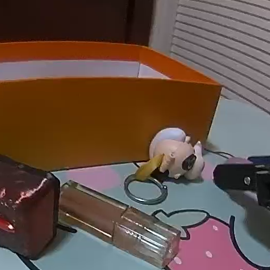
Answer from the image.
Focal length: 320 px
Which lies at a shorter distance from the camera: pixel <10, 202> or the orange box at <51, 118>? pixel <10, 202>
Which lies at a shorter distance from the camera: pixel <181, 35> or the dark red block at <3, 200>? the dark red block at <3, 200>
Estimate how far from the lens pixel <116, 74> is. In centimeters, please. 33.2 cm
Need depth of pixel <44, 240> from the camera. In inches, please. 5.4 in
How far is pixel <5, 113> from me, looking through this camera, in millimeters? 172 mm
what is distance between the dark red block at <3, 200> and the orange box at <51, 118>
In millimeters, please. 74 mm
